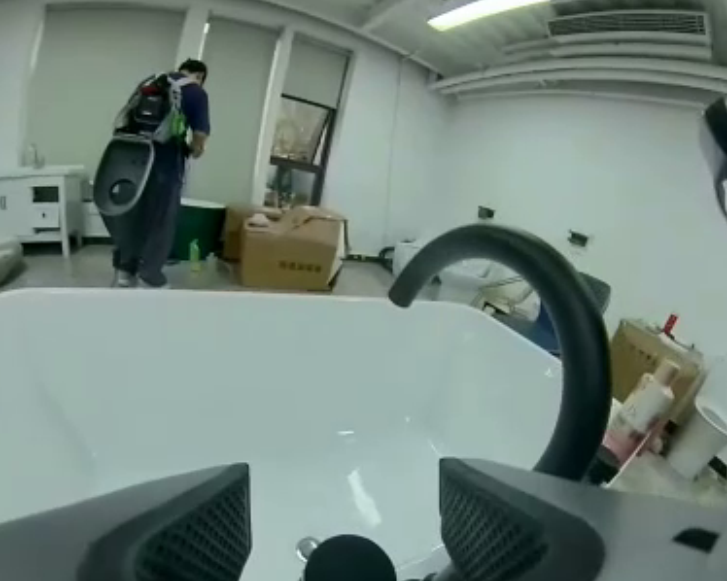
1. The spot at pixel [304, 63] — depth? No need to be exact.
2.88 m
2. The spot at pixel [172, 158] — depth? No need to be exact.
1.47 m
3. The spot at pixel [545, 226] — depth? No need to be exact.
2.67 m
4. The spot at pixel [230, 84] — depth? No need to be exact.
2.63 m
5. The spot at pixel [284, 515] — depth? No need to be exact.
0.65 m
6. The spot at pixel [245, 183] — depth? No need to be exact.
3.10 m
